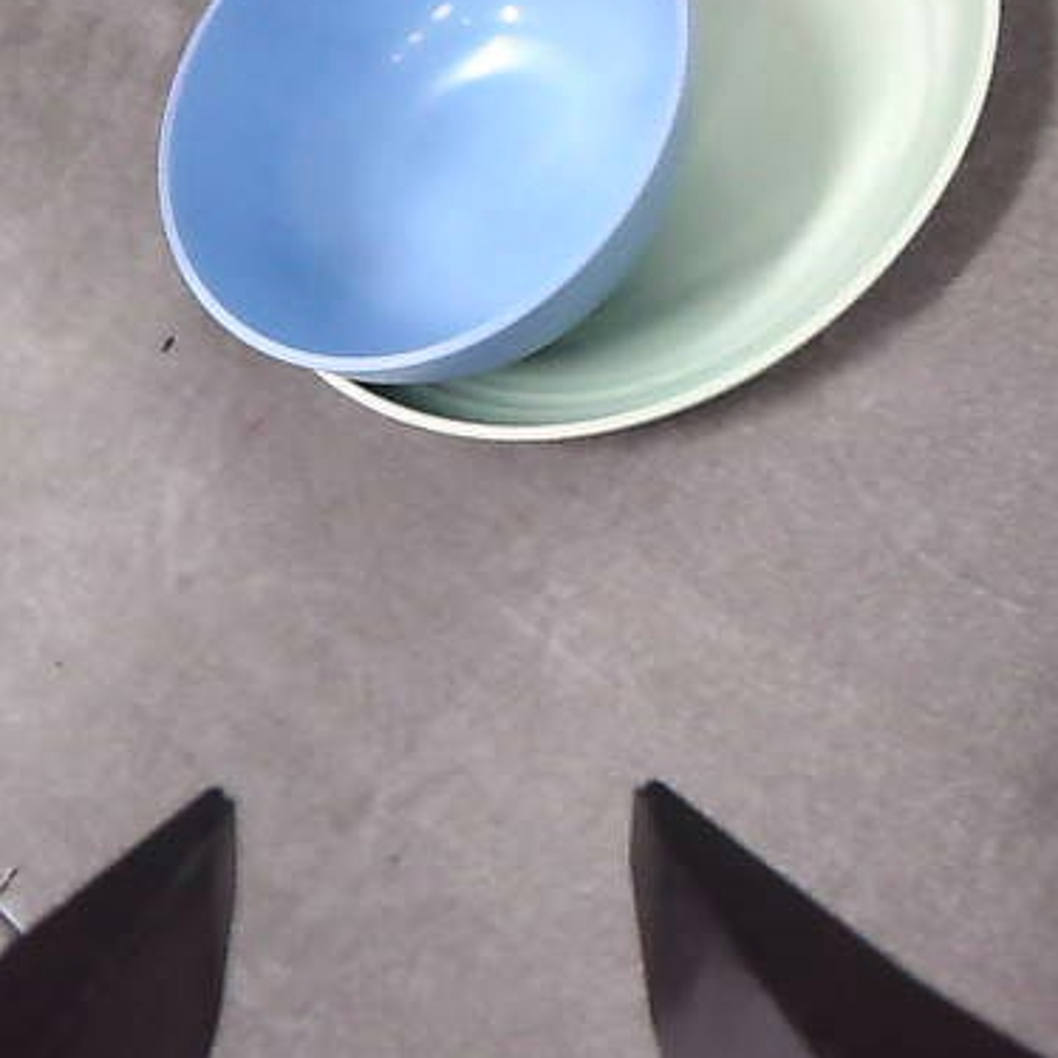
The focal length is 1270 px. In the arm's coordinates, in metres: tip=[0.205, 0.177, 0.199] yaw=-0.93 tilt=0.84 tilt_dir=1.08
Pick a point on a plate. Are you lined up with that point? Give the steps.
Plate: pixel (830, 131)
Where the gripper would land if lowered straight down: (772, 933)
Error right in the image ≈ 0.033 m
Error up in the image ≈ 0.181 m
Image right, in the arm's axes = (cos(yaw), sin(yaw)) = (cos(-0.93), sin(-0.93)) = (0.598, -0.802)
Image up, in the arm's axes = (-sin(yaw), cos(yaw)) = (0.802, 0.598)
Move = error right × image right + error up × image up = 0.033 × (0.598, -0.802) + 0.181 × (0.802, 0.598) = (0.165, 0.082) m
New position = tip + move = (0.205, 0.177) + (0.165, 0.082) = (0.370, 0.259) m
Length of the move = √(0.165² + 0.082²) = 0.184 m
Lined up (within 0.02 m)? 0.184 ≥ 0.02, so no
